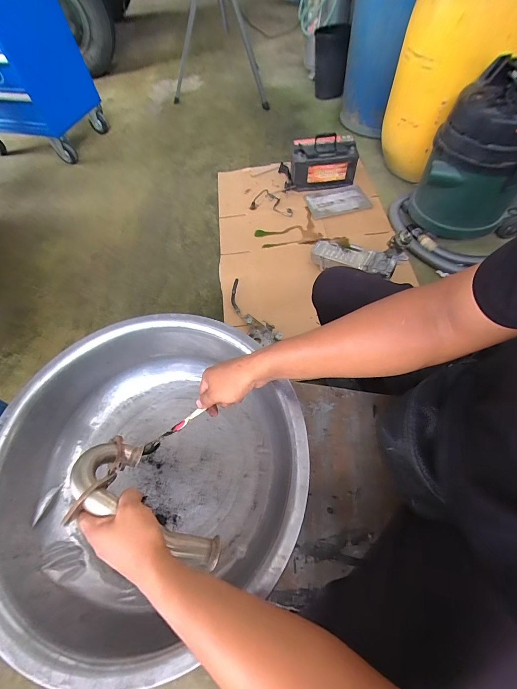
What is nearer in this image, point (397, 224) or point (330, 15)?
point (397, 224)

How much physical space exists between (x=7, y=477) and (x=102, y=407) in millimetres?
192

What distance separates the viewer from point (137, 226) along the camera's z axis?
152.6 centimetres

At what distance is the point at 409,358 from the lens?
37.0 centimetres

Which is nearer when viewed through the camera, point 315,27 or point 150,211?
point 150,211

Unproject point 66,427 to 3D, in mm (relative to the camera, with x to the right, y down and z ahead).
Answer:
(-372, 161, 592)

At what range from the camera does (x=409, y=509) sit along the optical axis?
42.8 cm

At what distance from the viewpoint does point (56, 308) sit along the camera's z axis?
127.1 cm

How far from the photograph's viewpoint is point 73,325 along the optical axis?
47.92 inches

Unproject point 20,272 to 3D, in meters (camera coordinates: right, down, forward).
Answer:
(-1.094, -0.330, 1.402)

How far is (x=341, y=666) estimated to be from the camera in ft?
0.874

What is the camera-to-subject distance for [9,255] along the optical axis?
1.456 metres

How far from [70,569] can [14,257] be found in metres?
1.512

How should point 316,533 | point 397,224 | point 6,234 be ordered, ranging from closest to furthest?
point 316,533
point 397,224
point 6,234

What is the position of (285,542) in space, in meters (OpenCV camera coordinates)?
(0.034, 0.256, 0.394)

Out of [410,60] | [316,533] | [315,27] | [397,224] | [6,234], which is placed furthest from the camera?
[315,27]

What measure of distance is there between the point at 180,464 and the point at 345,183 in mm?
1548

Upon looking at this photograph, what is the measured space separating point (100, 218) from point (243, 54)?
4.906 ft

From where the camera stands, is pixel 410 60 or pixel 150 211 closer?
pixel 410 60

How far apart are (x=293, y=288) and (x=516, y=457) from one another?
3.307 feet

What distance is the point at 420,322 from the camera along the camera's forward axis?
13.64 inches

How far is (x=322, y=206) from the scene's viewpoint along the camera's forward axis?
148.3 cm

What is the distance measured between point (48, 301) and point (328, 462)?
51.89 inches
